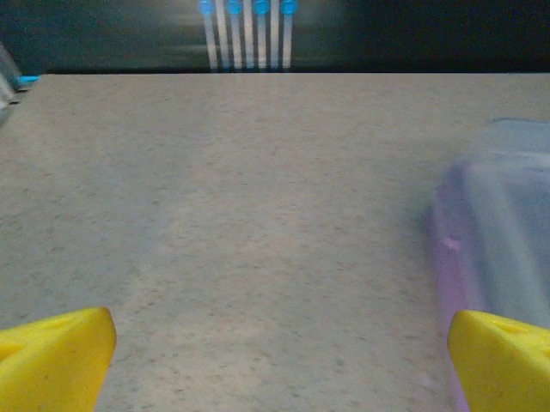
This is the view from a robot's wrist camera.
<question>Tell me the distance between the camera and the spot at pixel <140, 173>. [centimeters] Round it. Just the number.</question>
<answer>37</answer>
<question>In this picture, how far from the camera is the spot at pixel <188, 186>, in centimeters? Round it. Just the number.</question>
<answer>36</answer>
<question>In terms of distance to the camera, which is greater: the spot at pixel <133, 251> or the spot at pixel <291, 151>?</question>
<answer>spot at pixel <291, 151></answer>
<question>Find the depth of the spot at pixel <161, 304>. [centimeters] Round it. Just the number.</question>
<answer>28</answer>
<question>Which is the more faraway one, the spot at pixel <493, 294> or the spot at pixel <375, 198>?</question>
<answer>spot at pixel <375, 198></answer>
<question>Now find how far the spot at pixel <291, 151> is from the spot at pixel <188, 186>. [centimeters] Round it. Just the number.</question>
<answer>13</answer>
